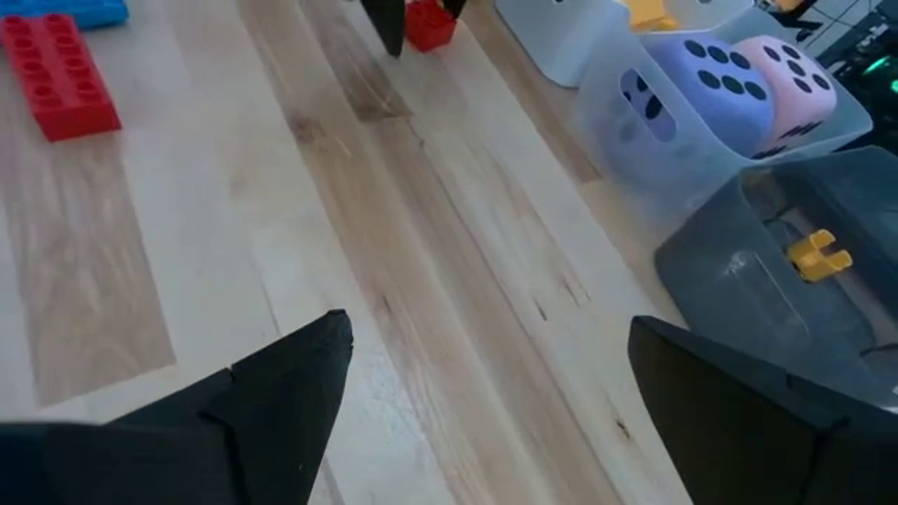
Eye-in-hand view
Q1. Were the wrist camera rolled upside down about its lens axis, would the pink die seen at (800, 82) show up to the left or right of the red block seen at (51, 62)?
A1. left

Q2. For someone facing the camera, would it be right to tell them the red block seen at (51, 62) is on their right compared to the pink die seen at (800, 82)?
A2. yes

